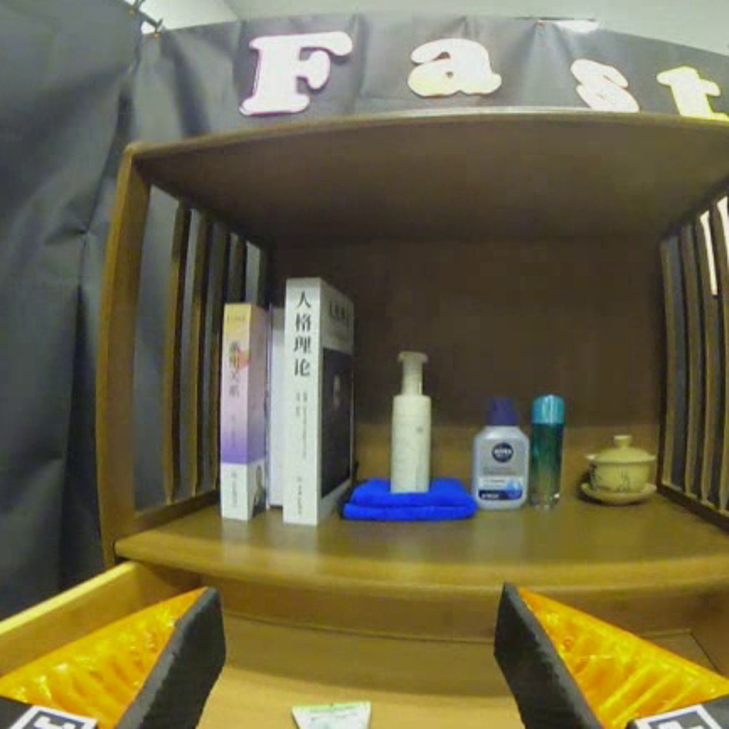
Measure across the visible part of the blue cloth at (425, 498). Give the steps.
Physical span ≈ 12.4 cm
Opposite edges: (347, 498), (473, 498)
Span in the image = 473 − 347 = 126 px
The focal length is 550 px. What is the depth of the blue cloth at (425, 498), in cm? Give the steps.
Distance = focal length × physical span ÷ span in the image = 550 × 12.4 ÷ 126 = 54.1 cm
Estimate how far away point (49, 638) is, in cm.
28.6
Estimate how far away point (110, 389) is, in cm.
40.1
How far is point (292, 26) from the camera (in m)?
1.25
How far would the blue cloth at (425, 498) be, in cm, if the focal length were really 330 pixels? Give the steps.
Distance = focal length × physical span ÷ span in the image = 330 × 12.4 ÷ 126 = 32.5 cm
